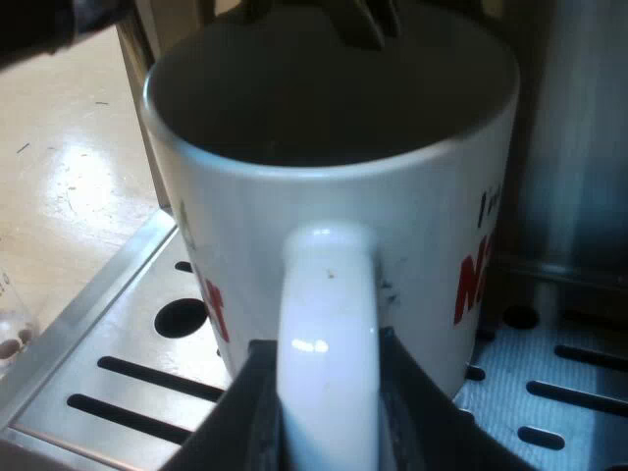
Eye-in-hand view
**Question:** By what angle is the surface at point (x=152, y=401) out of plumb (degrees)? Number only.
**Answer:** 89

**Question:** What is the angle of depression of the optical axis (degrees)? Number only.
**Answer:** 41

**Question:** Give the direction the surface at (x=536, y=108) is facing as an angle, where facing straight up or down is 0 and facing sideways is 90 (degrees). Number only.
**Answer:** 90

